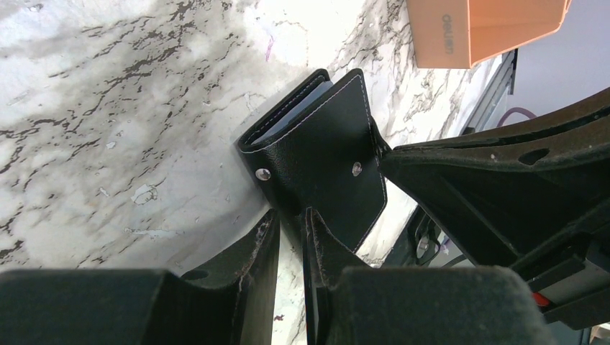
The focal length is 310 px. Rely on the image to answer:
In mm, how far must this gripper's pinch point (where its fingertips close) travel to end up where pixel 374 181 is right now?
67

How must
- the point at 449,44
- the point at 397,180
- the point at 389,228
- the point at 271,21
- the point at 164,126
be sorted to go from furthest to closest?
the point at 389,228 > the point at 449,44 > the point at 397,180 > the point at 271,21 > the point at 164,126

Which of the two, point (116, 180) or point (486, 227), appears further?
point (486, 227)

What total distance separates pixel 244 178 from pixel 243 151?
18 millimetres

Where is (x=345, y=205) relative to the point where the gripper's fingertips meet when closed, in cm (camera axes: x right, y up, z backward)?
(2.9, 0.2, -2.9)

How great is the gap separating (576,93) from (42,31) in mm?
684

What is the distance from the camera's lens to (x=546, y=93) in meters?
0.54

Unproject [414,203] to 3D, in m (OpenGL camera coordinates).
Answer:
(0.113, -0.028, -0.330)

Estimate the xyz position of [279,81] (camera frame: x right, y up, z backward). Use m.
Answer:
(-0.014, 0.046, -0.151)

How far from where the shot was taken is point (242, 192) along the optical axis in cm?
14.8

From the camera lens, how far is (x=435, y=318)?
0.03 metres

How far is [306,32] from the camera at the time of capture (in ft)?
0.52

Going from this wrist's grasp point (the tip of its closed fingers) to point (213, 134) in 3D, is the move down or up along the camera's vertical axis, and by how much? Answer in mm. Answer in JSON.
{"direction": "up", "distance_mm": 36}

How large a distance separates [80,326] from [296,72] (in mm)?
146

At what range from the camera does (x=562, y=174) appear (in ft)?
0.34

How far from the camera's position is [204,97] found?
0.403 ft

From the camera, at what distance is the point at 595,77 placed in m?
0.48

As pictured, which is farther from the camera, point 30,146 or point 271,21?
point 271,21

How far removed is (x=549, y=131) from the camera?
0.12m

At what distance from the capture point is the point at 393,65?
9.20 inches

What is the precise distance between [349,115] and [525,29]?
0.20 m

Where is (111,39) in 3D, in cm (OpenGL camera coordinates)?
(-6.1, 4.2, -9.5)

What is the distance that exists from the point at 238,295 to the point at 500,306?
0.147 ft

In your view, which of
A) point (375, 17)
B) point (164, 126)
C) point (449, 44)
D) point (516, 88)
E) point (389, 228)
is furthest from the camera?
point (516, 88)

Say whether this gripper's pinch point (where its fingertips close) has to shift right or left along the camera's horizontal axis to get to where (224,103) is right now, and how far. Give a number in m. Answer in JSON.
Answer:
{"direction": "left", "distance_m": 0.028}

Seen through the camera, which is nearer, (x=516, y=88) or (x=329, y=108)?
(x=329, y=108)

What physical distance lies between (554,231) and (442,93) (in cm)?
23.7
